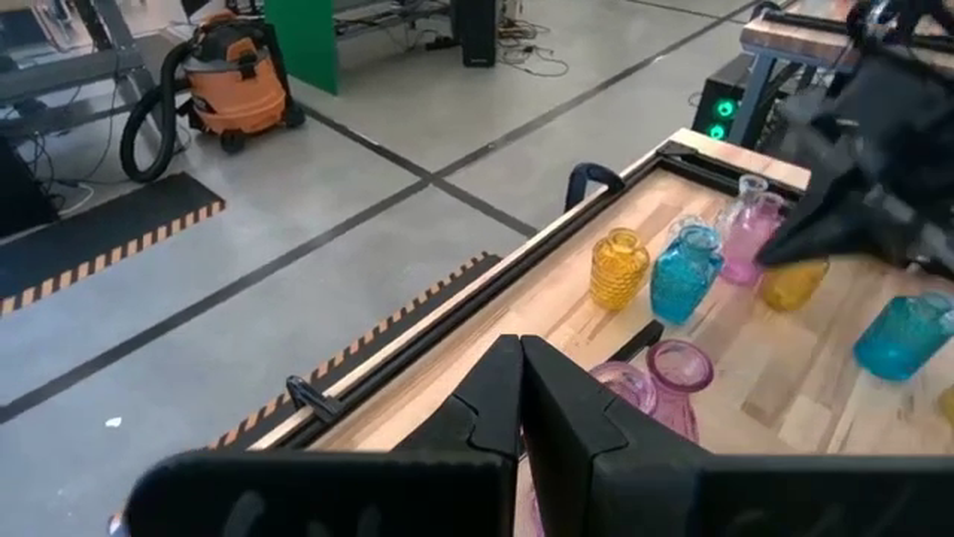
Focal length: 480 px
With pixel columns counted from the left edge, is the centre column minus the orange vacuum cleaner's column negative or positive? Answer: Positive
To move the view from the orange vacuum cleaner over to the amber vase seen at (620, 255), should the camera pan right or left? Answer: Right
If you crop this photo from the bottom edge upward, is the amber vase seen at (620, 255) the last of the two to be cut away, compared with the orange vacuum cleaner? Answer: No
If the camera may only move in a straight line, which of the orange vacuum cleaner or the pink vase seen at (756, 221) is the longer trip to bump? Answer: The orange vacuum cleaner
